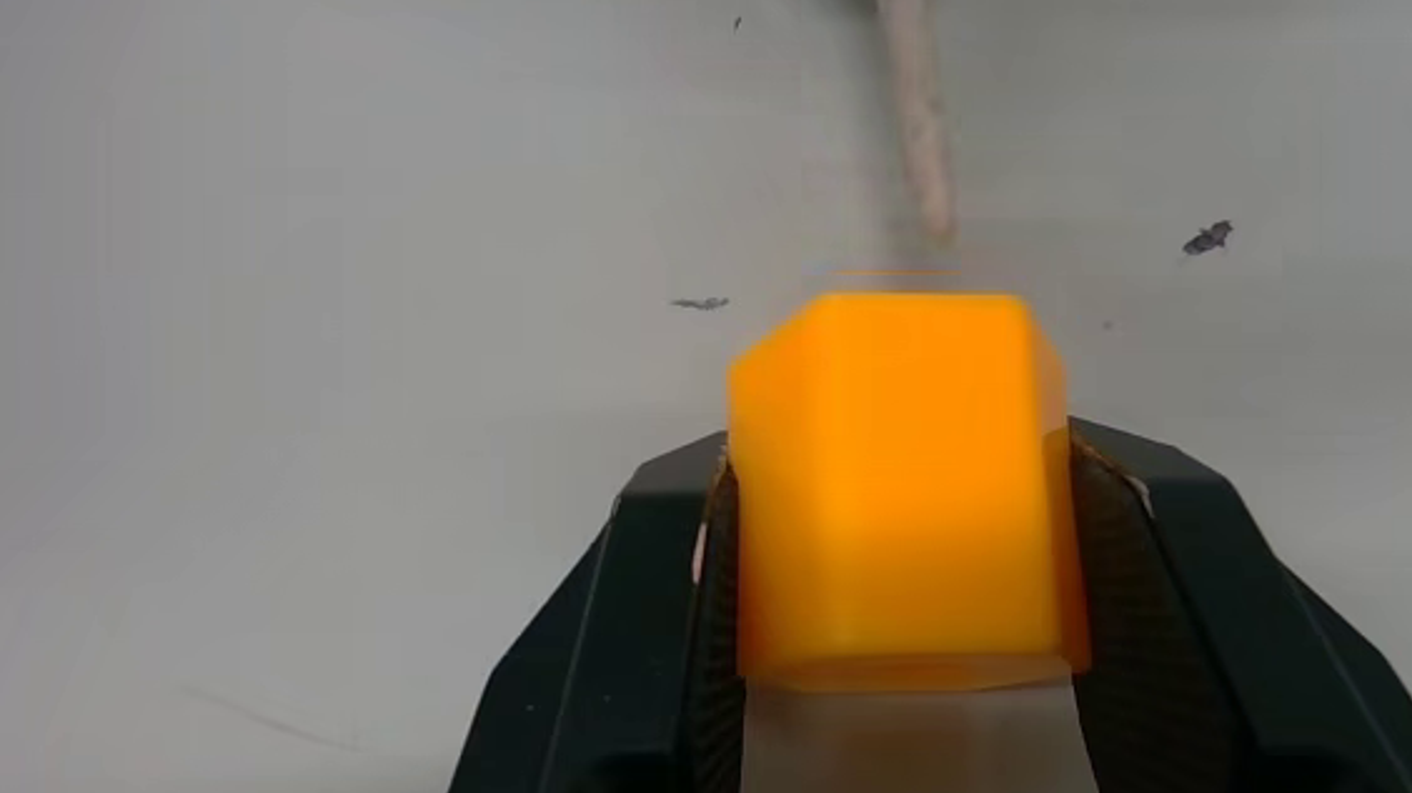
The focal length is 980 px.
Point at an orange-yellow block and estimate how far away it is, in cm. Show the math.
Location: (907, 489)
Edge pixels: (739, 499), (1069, 484)
Size in pixels = sqrt((1069 - 739)^2 + (499 - 484)^2) = 330 px
Actual size: about 2.7 cm
Distance = focal length * actual size / size in pixels = 980 * 2.7 / 330 = 8.0 cm
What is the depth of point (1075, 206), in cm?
11.2
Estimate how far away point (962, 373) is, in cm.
7.9
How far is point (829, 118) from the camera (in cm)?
11.7
